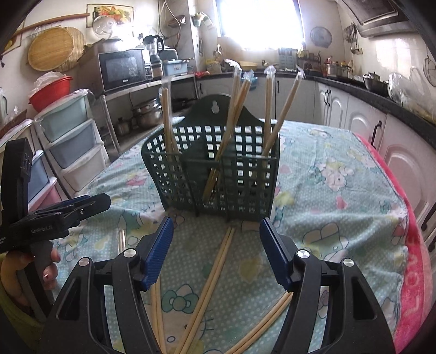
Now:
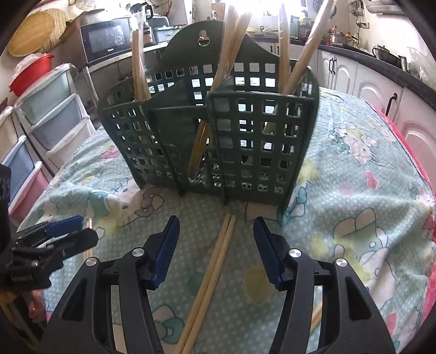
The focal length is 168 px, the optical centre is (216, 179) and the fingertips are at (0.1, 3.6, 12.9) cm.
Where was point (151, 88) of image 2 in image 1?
[176, 137]
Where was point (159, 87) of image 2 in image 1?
[182, 138]
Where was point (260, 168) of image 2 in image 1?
[250, 198]
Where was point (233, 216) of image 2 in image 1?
[232, 228]
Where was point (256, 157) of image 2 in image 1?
[247, 191]
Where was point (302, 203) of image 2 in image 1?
[278, 219]
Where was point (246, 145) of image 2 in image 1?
[240, 184]
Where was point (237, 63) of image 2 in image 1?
[237, 126]
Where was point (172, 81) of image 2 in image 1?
[192, 134]
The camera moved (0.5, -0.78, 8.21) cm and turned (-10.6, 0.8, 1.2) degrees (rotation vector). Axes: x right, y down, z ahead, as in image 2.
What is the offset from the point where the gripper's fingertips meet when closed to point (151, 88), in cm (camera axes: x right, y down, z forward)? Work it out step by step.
In image 1: (176, 137)
Lens distortion: too large to triangulate
Depth by eye: about 16.7 cm
Right of the camera: about -7.8 cm
Down from the camera: about -10.8 cm
Offset = (right, down, depth) - fingertips = (-7.8, -10.8, 16.7) - (0.1, 3.6, 12.9) = (-7.9, -14.4, 3.8) cm
Is that point where the fingertips would close? no
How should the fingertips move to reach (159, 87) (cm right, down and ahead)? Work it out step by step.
In image 1: (182, 138)
Lens distortion: too large to triangulate
Depth by eye: about 16.6 cm
Right of the camera: about -6.6 cm
Down from the camera: about -10.6 cm
Offset = (right, down, depth) - fingertips = (-6.6, -10.6, 16.6) - (0.1, 3.6, 12.9) = (-6.7, -14.2, 3.7) cm
Is that point where the fingertips would close? no
